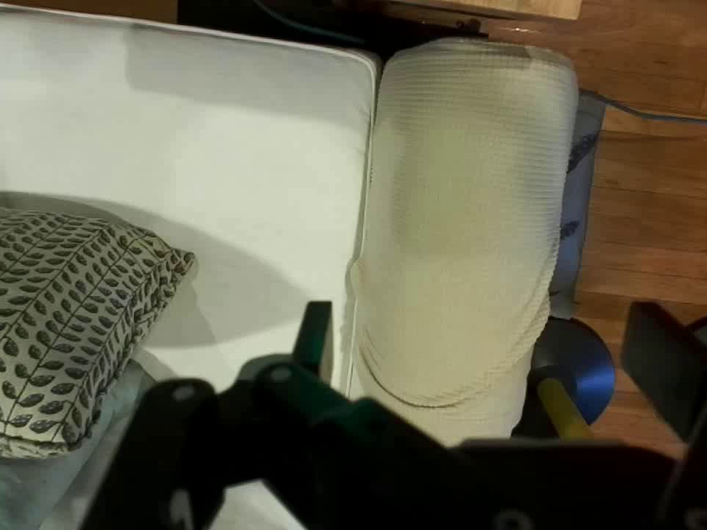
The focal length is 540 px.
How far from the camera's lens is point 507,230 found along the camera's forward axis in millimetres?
698

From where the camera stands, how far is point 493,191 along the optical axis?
683 mm

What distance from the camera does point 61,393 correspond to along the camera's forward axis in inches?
20.92

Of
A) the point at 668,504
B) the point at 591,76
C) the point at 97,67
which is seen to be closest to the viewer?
the point at 668,504

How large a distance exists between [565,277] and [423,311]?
1.042 meters

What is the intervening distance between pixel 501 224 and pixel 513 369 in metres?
0.220

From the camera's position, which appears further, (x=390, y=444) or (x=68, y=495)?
(x=68, y=495)

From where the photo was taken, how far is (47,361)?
0.547m

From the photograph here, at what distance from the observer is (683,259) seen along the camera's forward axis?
5.389 ft

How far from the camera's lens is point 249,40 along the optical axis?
2.467 ft

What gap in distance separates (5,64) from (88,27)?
129 millimetres

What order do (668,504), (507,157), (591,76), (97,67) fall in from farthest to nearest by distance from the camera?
(591,76) → (97,67) → (507,157) → (668,504)

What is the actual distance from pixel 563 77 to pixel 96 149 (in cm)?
65.7

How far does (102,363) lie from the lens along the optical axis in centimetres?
59.1

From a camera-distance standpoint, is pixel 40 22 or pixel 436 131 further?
pixel 40 22

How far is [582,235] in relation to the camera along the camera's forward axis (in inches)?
62.65

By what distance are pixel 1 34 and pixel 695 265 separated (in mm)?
1811

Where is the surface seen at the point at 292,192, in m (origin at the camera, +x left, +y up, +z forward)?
(0.089, 0.107, 0.804)

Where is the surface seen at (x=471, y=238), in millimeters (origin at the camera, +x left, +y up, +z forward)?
(-155, 35, 700)

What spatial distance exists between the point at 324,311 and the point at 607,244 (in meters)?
1.696

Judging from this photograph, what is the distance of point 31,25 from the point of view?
76.8cm

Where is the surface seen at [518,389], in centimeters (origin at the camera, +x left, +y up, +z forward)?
(-24.5, -18.6, 79.6)

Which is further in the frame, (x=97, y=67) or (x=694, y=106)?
(x=694, y=106)
